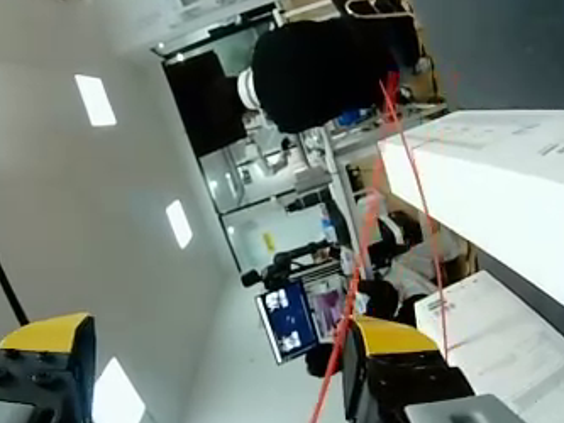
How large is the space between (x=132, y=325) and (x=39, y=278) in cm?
116.4

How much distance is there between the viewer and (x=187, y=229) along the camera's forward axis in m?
5.11

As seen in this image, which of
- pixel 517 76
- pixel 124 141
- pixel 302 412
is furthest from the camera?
pixel 124 141

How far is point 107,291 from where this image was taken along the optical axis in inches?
104.23

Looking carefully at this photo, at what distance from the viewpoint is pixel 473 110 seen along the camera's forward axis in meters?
0.33

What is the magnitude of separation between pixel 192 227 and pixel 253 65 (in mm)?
4235

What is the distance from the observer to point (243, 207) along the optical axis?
611.1 centimetres

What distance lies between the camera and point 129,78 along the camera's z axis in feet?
14.45

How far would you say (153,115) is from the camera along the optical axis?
4970 mm

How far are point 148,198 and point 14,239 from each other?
235.5cm

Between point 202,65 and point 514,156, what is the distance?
81.64 inches

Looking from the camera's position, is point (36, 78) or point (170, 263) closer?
point (36, 78)

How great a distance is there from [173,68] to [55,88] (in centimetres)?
149.7

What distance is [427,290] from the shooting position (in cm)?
180.2

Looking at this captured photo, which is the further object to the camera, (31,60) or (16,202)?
(31,60)

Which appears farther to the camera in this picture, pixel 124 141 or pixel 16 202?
pixel 124 141

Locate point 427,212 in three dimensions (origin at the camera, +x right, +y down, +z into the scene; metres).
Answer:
(0.130, 0.004, 0.301)

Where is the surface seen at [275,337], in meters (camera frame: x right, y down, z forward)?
(-0.024, 0.929, 2.522)

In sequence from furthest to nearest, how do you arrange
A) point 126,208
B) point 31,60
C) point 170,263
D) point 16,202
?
point 170,263
point 126,208
point 31,60
point 16,202

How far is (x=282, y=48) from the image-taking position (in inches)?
51.82

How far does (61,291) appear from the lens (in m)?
2.06

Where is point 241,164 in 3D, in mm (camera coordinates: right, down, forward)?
(-693, -797, 6061)

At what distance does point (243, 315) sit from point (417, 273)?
3.52m
